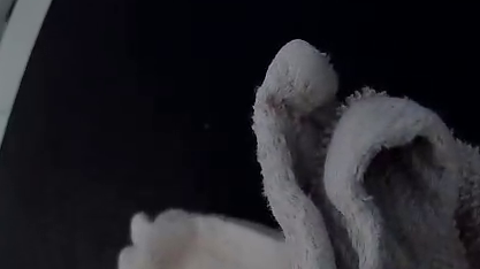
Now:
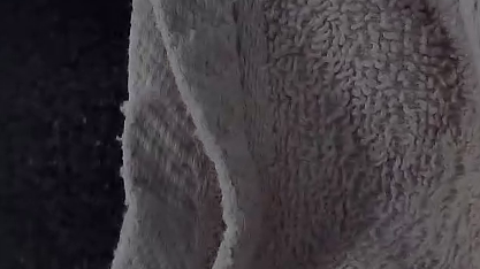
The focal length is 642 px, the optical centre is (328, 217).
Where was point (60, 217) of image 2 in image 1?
out of view
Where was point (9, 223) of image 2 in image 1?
out of view
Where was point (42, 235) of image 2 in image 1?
out of view
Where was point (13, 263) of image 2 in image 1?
out of view
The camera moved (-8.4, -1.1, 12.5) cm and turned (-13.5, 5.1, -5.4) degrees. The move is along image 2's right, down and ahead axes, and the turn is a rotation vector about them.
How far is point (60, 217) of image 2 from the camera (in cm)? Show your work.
Match in image 1: out of view, so can't triangulate
Depth by eye ~ 21.6 cm
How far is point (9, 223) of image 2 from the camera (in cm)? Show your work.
Match in image 1: out of view, so can't triangulate
Depth by eye ~ 23.8 cm
